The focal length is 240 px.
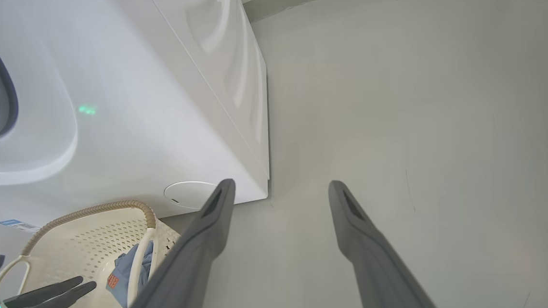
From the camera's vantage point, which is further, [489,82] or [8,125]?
[489,82]

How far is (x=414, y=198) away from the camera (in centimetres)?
35.4

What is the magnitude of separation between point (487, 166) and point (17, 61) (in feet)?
1.888

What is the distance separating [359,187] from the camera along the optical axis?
0.392 metres

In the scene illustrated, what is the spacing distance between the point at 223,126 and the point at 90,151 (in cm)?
16.5

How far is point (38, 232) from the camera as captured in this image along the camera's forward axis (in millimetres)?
390

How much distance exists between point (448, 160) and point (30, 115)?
56.0cm

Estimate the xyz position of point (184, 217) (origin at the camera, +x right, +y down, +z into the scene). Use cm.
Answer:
(-17.3, 12.5, 46.9)

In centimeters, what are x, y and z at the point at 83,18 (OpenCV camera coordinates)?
(-13.6, -9.7, 16.3)

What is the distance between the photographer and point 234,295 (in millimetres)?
361

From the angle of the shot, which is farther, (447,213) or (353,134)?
(353,134)

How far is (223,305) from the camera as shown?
0.358 m

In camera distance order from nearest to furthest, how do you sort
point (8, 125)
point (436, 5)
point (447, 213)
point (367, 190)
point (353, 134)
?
point (8, 125)
point (447, 213)
point (367, 190)
point (353, 134)
point (436, 5)

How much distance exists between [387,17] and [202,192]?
653 mm

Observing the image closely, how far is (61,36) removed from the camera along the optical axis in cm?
17.3

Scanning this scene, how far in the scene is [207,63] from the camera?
0.937 feet

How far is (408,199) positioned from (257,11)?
76.6 centimetres

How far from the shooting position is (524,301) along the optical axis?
254 millimetres

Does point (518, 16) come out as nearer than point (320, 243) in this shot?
No

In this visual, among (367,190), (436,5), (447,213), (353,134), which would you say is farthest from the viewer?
(436,5)

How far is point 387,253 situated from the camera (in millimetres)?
69

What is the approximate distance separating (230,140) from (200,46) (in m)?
0.116

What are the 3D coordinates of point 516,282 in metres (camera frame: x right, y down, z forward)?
(0.283, 0.150, 0.265)
